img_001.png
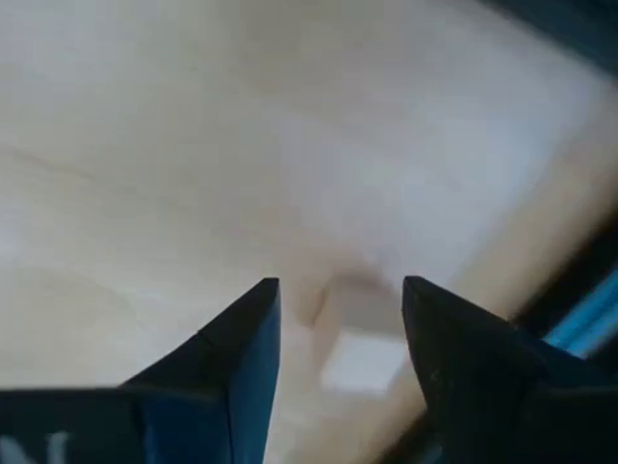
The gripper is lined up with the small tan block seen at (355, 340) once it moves ten millimetres right and thirty-six millimetres down.
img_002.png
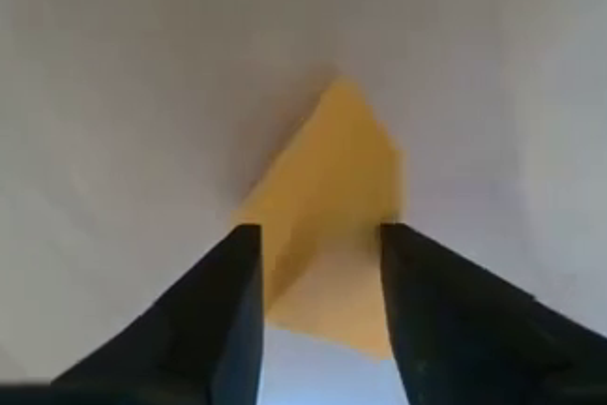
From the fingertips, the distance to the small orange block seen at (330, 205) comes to twenty-four millimetres.
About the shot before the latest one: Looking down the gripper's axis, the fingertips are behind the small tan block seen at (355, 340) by thirty-three millimetres.
